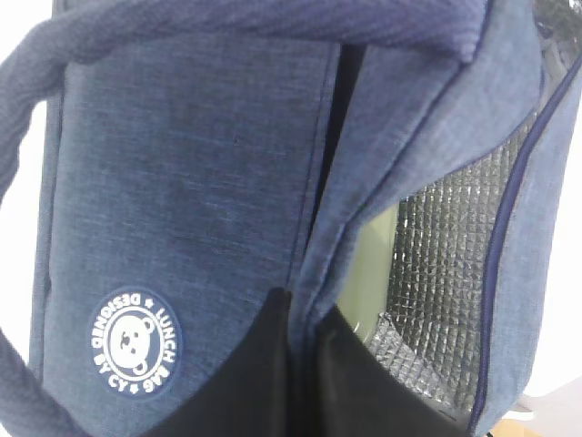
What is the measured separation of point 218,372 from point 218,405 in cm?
1.1

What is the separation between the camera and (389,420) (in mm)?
65

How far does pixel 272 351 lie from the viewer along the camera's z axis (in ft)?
0.28

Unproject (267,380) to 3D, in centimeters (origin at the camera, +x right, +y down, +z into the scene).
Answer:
(-0.4, 3.0, 7.7)

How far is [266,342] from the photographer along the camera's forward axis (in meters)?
0.09

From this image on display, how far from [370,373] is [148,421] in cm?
10.1

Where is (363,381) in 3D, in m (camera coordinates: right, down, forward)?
(0.012, 0.030, 0.076)

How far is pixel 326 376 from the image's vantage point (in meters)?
0.08

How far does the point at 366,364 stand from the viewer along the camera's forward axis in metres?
0.08

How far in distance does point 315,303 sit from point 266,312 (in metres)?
0.01

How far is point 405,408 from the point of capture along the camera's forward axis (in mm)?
68

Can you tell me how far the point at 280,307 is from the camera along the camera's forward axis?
0.11 m

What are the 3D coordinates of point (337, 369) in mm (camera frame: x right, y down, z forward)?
(8, 29, 80)

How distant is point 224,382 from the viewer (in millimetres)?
76

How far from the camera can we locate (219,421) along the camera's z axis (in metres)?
0.06
